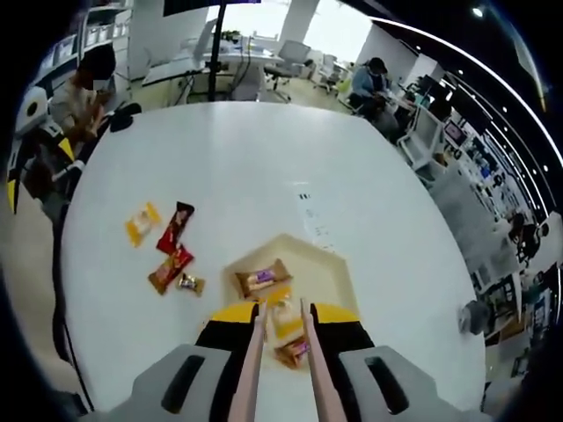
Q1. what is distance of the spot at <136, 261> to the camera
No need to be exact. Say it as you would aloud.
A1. Twenty-three centimetres

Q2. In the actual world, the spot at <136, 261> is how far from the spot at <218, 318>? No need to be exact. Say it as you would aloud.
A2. Twenty-six centimetres

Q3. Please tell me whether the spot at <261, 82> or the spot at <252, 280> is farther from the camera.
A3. The spot at <261, 82>

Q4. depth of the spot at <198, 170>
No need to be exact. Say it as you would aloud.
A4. Thirty-seven centimetres

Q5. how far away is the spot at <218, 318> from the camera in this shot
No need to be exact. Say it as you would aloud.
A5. Eight centimetres

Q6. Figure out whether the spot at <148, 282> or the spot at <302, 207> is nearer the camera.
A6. The spot at <148, 282>

